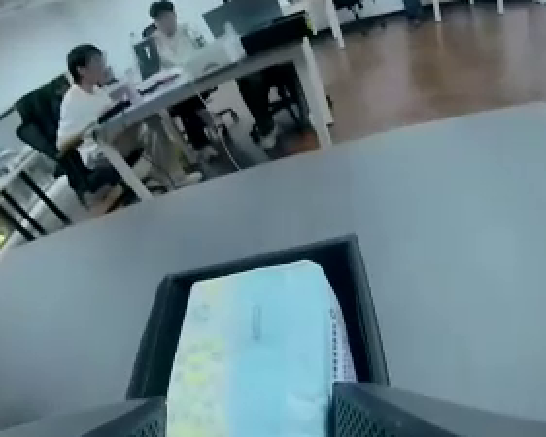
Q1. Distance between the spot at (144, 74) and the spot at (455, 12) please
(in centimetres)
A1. Around 351.1 centimetres, point to point.

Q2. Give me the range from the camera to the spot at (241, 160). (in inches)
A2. About 74.6 inches from the camera.

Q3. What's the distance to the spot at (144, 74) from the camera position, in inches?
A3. Estimated at 55.8 inches.

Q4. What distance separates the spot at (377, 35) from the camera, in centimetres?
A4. The camera is 288.4 centimetres from the spot at (377, 35).

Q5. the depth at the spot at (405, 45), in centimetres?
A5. I'd say 244.2 centimetres.

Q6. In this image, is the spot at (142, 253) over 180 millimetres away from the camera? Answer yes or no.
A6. Yes.

